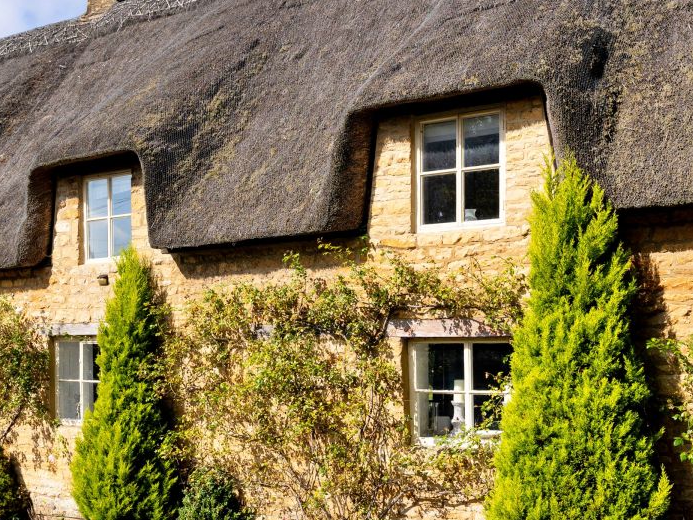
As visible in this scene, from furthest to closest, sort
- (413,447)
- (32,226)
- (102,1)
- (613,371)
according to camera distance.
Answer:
(102,1) > (32,226) > (413,447) > (613,371)

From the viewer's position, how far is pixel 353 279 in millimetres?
9281

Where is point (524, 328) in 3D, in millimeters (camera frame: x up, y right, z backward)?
(-563, 1464, -7964)

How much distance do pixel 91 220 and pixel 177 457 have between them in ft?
10.5

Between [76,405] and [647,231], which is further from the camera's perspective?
[76,405]

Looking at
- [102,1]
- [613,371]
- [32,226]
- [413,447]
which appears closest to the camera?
[613,371]

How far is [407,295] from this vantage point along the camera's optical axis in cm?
894

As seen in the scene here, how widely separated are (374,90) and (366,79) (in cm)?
63

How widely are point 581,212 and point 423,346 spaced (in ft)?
7.13

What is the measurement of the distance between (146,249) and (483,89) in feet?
15.1

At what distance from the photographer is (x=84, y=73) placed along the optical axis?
1431 cm

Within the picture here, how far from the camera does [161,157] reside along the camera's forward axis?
10.5 meters

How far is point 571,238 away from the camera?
770cm

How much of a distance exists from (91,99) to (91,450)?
507cm

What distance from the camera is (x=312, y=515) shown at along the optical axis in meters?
9.58

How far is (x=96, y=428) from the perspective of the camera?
1070 centimetres

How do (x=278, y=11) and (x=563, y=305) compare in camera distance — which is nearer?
(x=563, y=305)

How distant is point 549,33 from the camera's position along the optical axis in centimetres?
834

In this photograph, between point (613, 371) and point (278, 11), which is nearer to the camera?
point (613, 371)

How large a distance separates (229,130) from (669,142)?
16.2 feet

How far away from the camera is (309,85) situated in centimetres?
1038

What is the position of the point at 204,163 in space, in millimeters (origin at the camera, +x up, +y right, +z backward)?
(1067, -1570, -10489)

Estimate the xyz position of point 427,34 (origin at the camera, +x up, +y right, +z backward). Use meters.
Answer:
(2.19, 0.78, -9.29)
